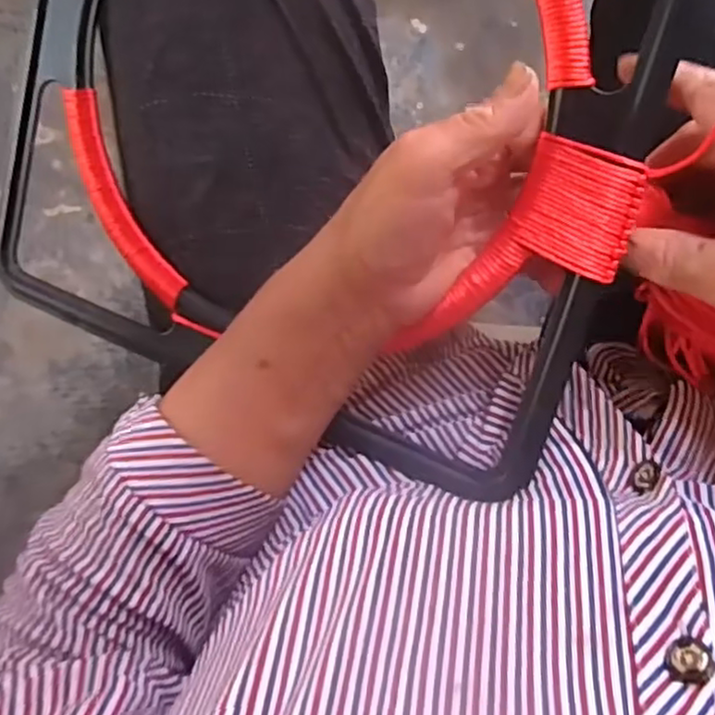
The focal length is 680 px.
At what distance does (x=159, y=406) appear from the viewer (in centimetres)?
32.0

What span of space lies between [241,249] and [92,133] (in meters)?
0.104

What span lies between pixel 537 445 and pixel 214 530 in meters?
0.146

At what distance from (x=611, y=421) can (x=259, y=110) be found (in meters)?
0.228

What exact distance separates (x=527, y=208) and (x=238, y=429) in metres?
0.157

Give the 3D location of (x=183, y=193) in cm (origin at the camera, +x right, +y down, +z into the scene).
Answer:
(-8.6, -8.6, 34.8)

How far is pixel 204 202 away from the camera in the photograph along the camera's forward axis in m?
0.347

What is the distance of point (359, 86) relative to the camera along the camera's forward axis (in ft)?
1.221

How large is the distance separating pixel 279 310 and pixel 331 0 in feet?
0.599

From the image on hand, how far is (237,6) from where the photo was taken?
0.318m

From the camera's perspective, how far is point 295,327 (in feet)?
0.974

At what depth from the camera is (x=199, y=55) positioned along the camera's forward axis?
0.327 m

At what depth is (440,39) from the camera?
0.681m

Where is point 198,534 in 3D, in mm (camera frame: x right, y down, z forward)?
(-63, 68, 318)

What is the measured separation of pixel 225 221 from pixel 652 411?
23.0cm

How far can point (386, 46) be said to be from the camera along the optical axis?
0.694 meters

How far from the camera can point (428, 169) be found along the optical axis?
0.829 ft

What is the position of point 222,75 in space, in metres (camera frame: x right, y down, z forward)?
(-0.066, -0.142, 0.327)
